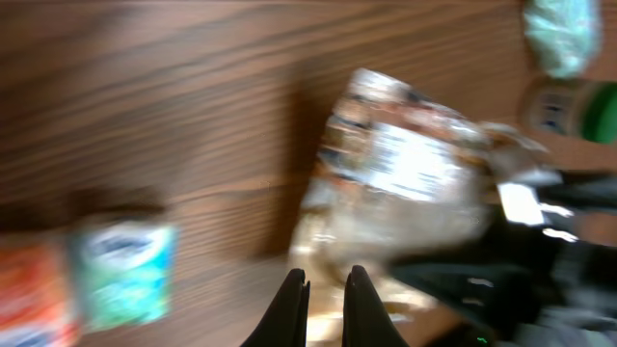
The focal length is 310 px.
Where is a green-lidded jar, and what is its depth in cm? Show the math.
Pixel: (573, 105)
Endpoints: (569, 135), (573, 80)
Size in pixels = sqrt((573 - 569)^2 + (135 - 80)^2) = 55 px
True size: about 6.3 cm
Depth = focal length * true size / size in pixels = 310 * 6.3 / 55 = 35.5 cm
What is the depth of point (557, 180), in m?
0.178
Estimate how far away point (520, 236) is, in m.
0.197
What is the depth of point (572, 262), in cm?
19.0
